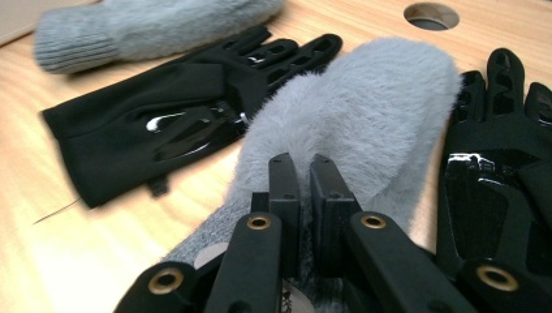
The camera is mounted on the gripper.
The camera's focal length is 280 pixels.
**Estimate the actual length of the black glove at (134,129).**
about 217 millimeters

**Is it the grey mitten at (90,35) or the black glove at (134,129) that's closer to the camera?**
the black glove

